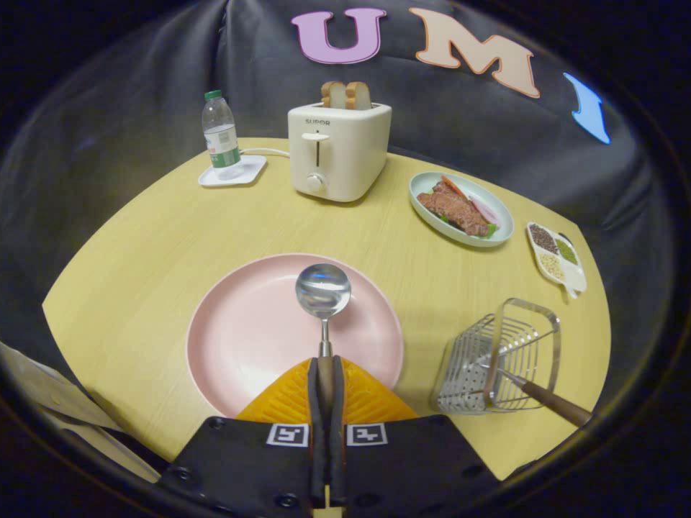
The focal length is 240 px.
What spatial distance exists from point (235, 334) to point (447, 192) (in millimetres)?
409

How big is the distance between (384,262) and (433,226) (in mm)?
110

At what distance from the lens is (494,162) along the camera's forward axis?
50.5cm

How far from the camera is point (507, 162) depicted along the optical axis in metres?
0.482

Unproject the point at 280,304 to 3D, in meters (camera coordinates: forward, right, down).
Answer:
(0.245, -0.070, 0.057)

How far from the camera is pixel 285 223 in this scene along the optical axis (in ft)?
1.132

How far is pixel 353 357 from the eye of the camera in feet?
0.688

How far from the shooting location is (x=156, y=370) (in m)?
0.177

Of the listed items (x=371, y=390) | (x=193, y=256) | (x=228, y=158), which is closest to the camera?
(x=371, y=390)

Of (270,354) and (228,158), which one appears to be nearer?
(270,354)

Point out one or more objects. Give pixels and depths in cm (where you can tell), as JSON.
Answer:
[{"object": "pink plate", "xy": [238, 338], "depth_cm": 21.2}, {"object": "brown wooden handle", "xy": [555, 404]}, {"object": "round wooden table", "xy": [137, 259], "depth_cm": 28.3}, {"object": "cream toaster", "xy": [338, 152], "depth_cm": 29.9}, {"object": "wire cutlery holder", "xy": [497, 356]}, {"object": "metal spoon", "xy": [323, 291]}]

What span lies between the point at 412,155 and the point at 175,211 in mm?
627

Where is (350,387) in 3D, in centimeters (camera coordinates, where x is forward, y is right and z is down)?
(10.2, 0.4, 7.4)

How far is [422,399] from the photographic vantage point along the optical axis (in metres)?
0.187

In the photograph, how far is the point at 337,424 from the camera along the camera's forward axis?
69 mm

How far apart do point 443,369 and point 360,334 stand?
9.9cm

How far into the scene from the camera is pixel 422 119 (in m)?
0.510

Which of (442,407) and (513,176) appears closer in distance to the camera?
(442,407)
